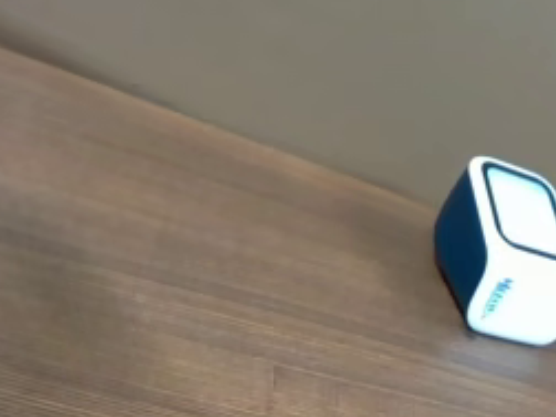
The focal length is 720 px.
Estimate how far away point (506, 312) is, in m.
0.51
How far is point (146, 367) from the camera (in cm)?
35.0
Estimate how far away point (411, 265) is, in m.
0.56
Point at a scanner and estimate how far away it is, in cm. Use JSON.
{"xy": [508, 252], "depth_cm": 50.0}
